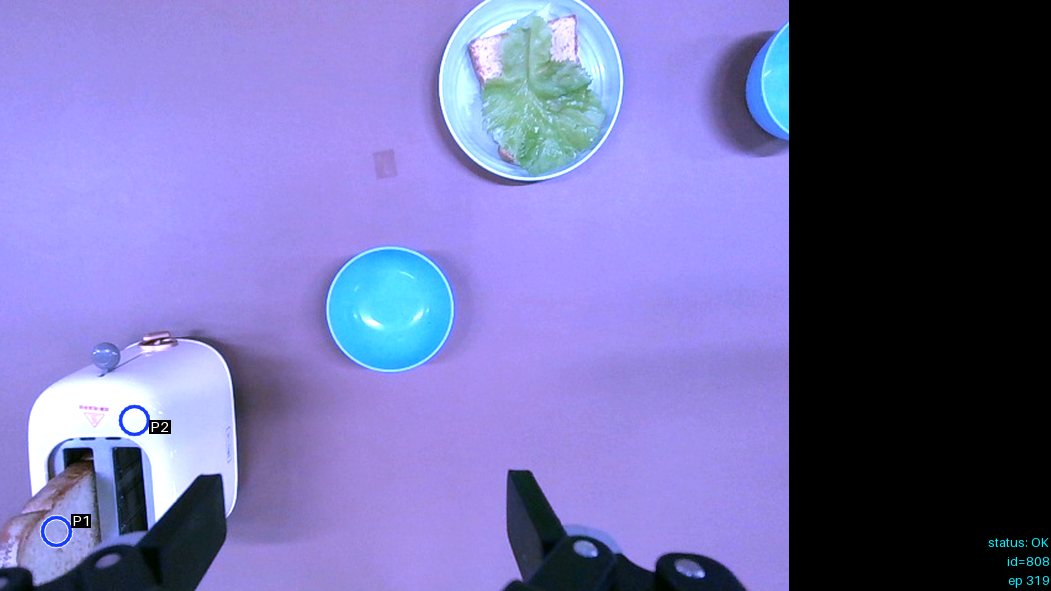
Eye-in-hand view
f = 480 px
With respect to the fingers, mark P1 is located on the left.
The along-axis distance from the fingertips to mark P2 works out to 240 millimetres.
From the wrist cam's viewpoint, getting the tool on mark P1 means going down.
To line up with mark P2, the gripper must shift left.
